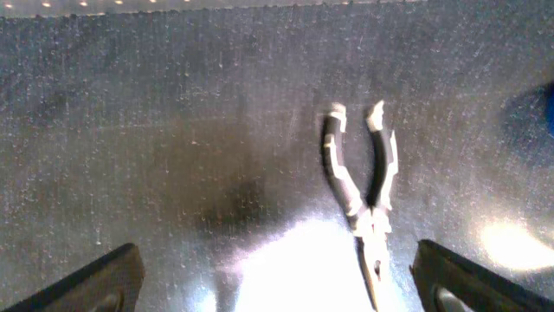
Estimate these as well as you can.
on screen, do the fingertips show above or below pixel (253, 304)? above
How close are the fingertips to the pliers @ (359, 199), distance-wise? approx 151 millimetres
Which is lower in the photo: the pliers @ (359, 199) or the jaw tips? the jaw tips
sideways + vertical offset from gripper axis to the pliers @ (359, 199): 65 millimetres to the right, then 59 millimetres down
